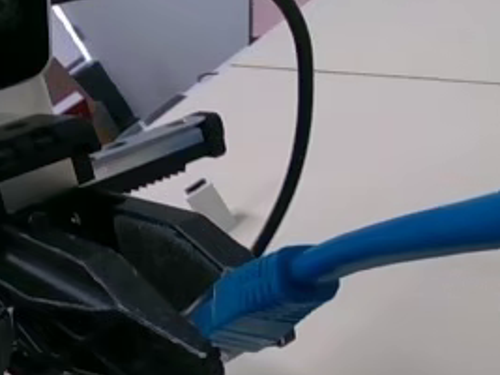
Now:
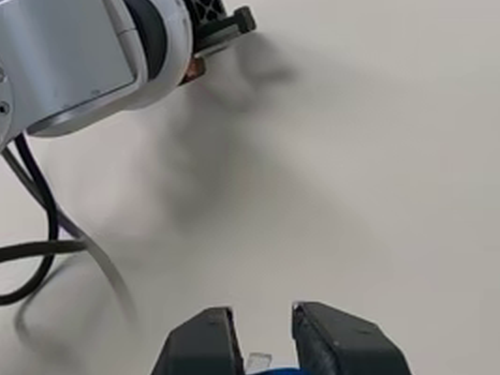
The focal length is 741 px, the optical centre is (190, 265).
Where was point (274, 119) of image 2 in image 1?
hidden
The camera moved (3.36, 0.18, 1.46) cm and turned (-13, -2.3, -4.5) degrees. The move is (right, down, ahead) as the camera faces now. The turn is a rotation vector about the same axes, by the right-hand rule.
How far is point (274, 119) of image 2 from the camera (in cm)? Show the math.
In image 1: hidden, so can't triangulate
Depth: about 36.5 cm
